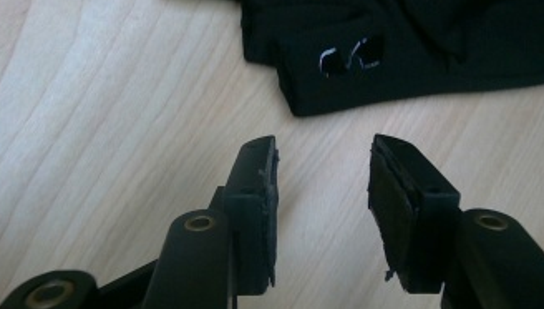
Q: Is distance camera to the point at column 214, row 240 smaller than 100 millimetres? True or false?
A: True.
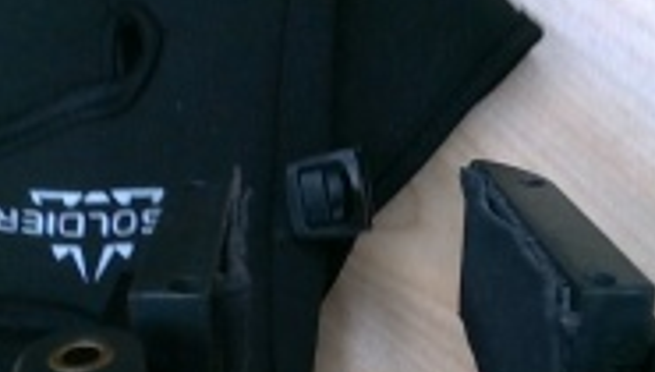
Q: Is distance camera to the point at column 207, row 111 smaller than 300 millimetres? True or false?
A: True.
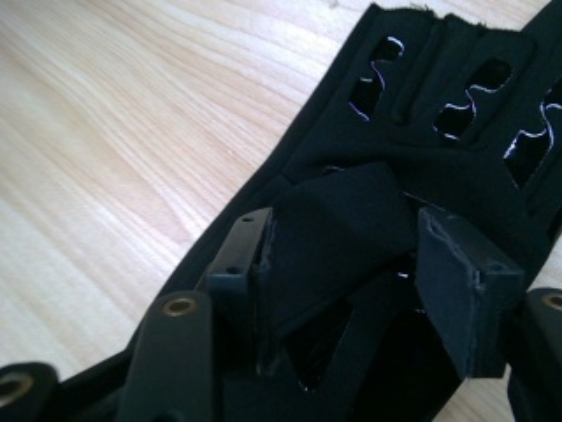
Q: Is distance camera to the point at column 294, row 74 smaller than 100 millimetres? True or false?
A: False.
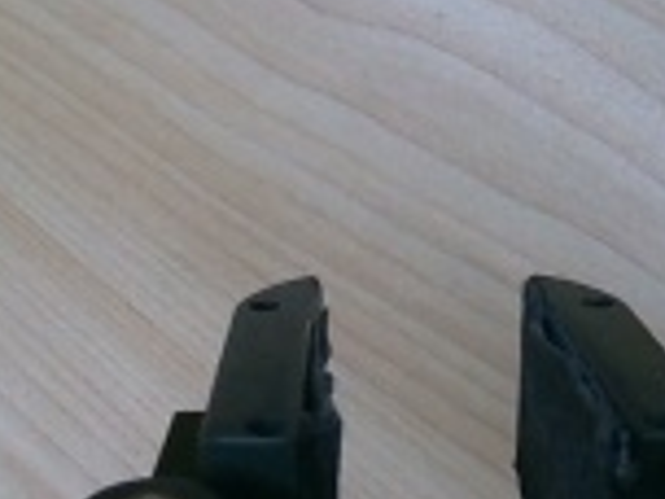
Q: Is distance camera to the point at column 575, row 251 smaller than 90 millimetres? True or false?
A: False.
